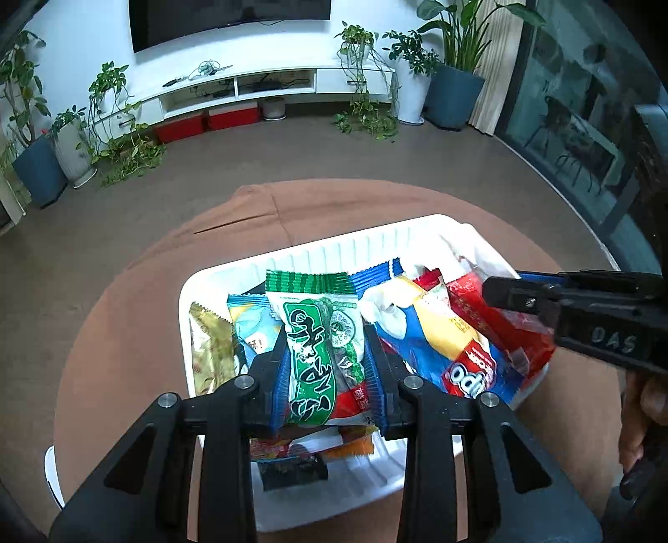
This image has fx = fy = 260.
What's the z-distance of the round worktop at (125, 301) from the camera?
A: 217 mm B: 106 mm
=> A
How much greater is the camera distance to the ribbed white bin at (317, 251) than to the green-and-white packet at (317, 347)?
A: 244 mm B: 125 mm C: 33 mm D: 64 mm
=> B
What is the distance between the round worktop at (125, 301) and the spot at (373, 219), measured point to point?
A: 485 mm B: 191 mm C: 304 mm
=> C
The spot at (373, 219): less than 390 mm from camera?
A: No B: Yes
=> B
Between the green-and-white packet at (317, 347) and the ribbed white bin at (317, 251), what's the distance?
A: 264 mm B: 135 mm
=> B
